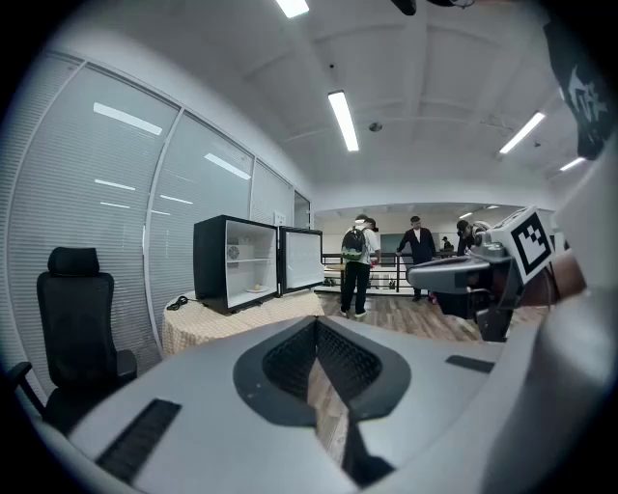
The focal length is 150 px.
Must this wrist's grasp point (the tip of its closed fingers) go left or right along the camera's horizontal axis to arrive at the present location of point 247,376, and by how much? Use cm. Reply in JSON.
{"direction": "left", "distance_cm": 3.3}

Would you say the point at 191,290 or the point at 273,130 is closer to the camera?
the point at 191,290

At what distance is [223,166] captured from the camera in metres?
1.355

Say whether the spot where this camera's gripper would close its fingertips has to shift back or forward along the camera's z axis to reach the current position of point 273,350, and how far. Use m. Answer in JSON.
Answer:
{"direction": "back", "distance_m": 0.045}

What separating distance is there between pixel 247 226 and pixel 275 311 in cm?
48.7

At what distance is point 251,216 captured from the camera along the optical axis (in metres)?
1.785

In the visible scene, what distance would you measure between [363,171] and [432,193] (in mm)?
1679

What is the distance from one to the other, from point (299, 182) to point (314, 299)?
2.769 meters

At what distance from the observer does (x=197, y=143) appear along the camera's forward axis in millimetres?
1026

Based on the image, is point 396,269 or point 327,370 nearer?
point 327,370

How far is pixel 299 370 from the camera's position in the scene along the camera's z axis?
81 millimetres

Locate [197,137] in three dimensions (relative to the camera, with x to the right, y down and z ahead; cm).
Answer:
(-110.9, -107.2, 101.0)

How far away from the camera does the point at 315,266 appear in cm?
113.6

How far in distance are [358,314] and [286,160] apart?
304.6cm

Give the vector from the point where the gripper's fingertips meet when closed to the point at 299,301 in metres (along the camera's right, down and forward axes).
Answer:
(-0.077, 0.289, 0.763)

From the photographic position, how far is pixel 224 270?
60.9cm

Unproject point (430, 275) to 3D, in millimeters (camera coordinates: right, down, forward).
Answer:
(143, 35, 145)

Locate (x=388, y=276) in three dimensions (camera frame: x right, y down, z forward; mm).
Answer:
(1954, 752, 3380)

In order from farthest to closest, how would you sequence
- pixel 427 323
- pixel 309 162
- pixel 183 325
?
pixel 309 162
pixel 427 323
pixel 183 325

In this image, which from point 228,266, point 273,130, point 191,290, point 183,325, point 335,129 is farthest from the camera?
point 335,129

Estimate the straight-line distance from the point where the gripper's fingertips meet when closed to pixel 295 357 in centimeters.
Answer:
3.9

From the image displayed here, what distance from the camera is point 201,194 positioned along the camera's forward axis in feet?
3.778

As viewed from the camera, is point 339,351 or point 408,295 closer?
point 339,351

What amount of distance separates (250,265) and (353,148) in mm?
2511

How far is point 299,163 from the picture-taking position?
9.937 feet

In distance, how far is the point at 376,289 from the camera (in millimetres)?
3321

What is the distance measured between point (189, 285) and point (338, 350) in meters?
1.467
